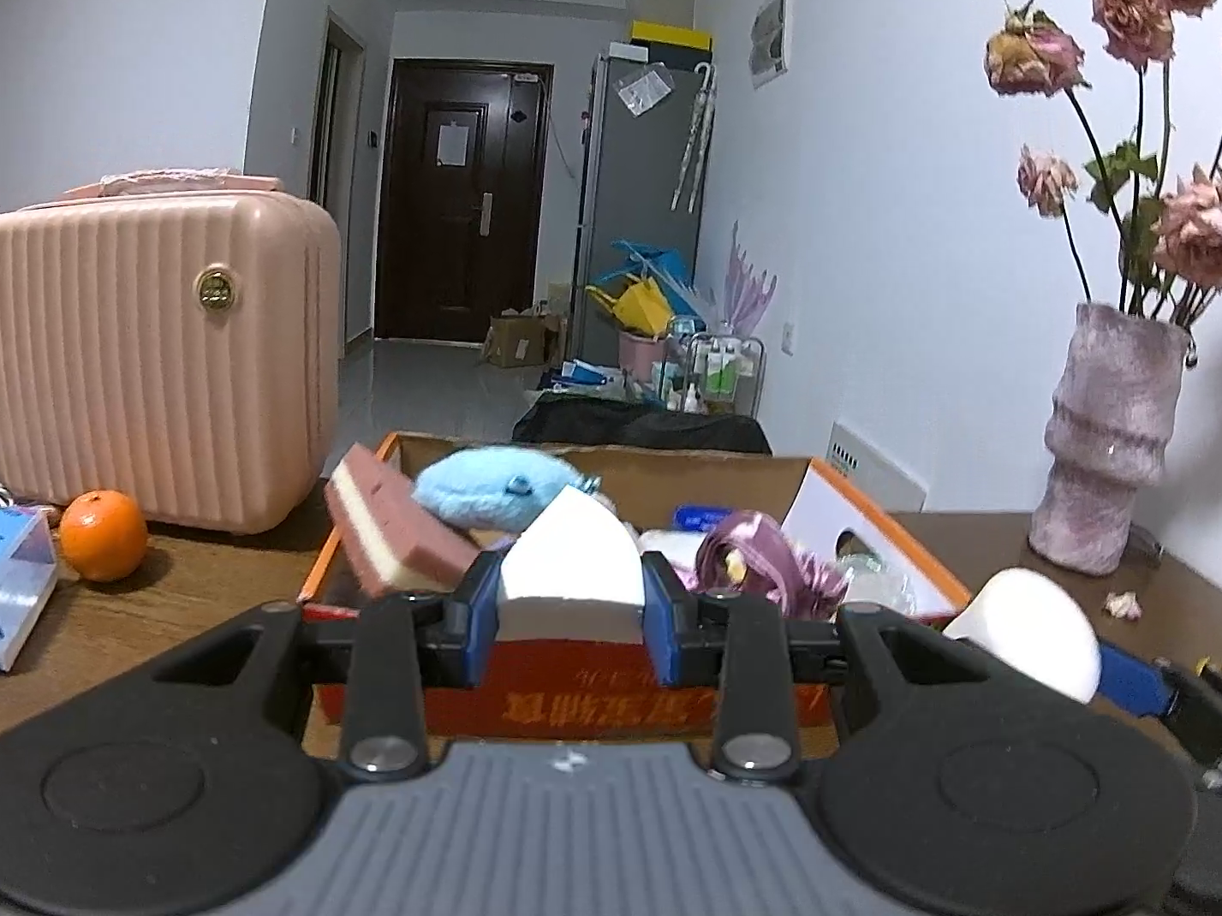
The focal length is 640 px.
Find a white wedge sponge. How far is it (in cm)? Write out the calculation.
Position in the image: (569, 566)
Endpoints: (503, 562), (640, 566)
Apparent span = sqrt((640 - 503)^2 + (566 - 562)^2) = 137 px
Physical span: about 2.8 cm
Distance = focal length * physical span / apparent span = 640 * 2.8 / 137 = 13.1 cm
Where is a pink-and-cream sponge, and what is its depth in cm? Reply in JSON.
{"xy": [393, 532], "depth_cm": 25.9}
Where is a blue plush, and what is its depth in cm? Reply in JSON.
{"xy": [491, 484], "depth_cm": 29.7}
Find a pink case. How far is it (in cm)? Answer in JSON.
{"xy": [149, 352], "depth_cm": 35.4}
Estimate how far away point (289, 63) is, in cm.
248.7
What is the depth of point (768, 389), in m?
1.96
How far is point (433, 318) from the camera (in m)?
4.77
